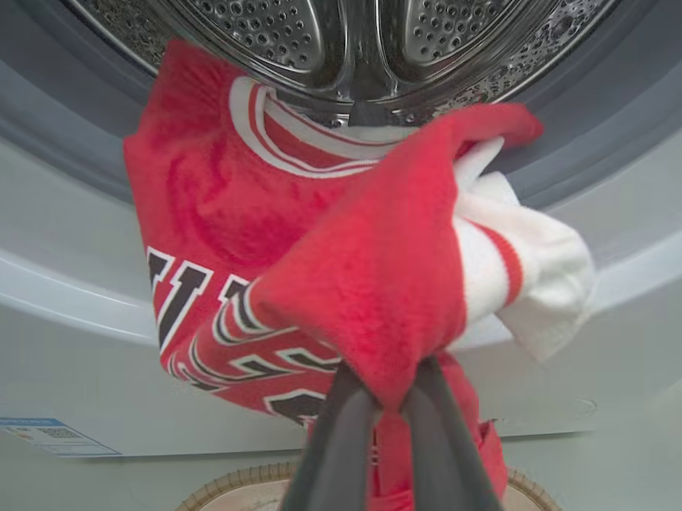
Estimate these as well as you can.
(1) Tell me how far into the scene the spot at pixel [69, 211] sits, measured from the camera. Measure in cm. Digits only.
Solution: 16.2
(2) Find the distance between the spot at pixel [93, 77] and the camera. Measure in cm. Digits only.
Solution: 16.1
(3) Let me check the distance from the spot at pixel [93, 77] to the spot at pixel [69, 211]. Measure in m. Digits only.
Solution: 0.056
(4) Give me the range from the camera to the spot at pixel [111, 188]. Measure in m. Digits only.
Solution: 0.154
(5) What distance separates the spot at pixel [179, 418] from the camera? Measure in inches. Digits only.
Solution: 10.7
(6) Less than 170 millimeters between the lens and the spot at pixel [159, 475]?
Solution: Nope
